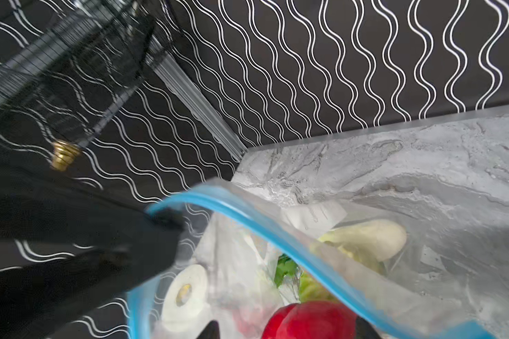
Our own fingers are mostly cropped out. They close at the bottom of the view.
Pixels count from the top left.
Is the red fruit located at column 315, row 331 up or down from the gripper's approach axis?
down

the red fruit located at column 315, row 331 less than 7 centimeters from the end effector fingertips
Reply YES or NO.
YES

